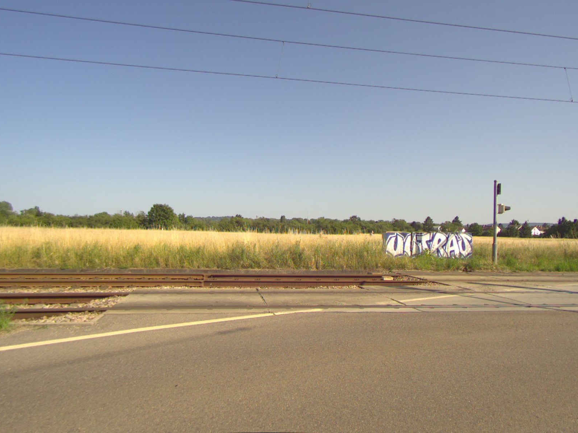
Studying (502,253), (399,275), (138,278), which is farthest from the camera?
(502,253)

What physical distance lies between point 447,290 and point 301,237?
648 cm

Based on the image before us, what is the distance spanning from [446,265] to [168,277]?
9945mm

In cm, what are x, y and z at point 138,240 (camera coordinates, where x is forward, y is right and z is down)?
(1173, -508, 77)

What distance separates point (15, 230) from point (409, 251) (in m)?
14.5

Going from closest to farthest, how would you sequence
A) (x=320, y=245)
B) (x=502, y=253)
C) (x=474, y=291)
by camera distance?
(x=474, y=291), (x=320, y=245), (x=502, y=253)

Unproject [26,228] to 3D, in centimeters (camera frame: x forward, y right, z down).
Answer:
(1255, -965, 44)

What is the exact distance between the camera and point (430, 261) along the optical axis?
1310cm

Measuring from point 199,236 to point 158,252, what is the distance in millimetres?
1431

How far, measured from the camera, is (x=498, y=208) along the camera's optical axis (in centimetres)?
1409

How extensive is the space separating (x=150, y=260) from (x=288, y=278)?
4.83 meters

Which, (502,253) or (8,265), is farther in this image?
(502,253)

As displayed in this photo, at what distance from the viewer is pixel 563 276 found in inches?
438

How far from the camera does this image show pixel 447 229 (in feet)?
52.4

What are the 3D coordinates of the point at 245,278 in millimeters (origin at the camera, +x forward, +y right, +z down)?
(9222, -1143, 1542)

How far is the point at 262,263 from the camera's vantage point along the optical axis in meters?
12.0

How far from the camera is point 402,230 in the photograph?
1543 cm

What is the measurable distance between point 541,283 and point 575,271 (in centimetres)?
479

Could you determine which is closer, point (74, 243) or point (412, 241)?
point (74, 243)

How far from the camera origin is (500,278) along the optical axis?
1022 cm

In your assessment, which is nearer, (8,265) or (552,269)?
(8,265)

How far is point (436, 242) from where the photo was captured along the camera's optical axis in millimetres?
15808

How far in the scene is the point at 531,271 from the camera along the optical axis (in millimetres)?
12087
